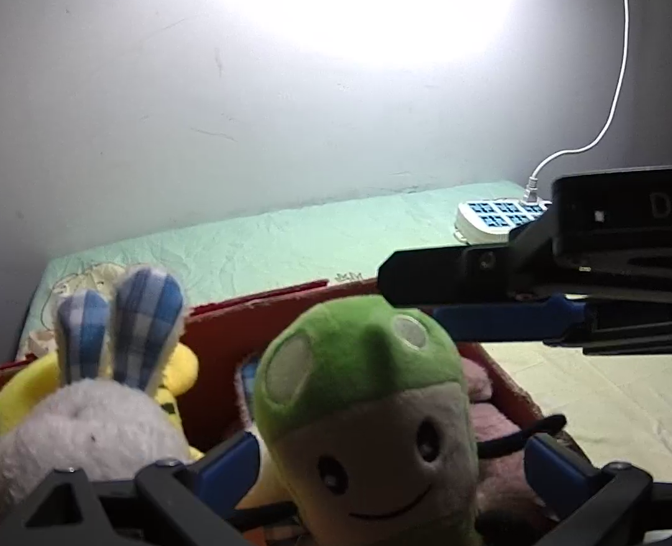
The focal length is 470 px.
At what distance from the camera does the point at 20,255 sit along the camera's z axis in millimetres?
539

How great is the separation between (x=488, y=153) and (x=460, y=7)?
0.853 feet

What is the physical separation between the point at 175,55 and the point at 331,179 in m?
0.29

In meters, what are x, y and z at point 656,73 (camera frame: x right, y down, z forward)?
(0.671, -0.466, 0.764)

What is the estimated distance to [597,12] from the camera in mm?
651

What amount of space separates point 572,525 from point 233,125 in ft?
1.95

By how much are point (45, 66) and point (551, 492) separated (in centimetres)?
62.3

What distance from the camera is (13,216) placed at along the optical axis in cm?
51.1

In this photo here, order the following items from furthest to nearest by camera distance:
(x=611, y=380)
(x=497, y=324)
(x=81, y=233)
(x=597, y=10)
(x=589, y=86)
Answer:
(x=589, y=86) → (x=597, y=10) → (x=81, y=233) → (x=611, y=380) → (x=497, y=324)

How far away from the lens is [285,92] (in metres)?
0.58

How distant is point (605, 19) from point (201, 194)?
0.77 meters

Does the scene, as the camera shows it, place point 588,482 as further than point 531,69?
No

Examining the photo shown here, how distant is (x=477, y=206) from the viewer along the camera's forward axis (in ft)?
2.00

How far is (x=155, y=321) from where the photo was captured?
16.5 centimetres

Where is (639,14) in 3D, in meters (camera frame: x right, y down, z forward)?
(0.573, -0.546, 0.674)

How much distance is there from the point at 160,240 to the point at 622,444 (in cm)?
57.7

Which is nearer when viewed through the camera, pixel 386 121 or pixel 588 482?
pixel 588 482

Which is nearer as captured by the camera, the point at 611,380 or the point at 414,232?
the point at 611,380

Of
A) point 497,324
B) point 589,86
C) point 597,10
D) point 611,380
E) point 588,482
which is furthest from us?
point 589,86

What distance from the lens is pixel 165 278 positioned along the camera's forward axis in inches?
6.77

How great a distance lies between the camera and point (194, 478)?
99mm

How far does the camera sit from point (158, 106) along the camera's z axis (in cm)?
52.9

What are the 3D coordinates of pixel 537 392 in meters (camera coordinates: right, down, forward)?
(0.173, 0.102, 0.363)
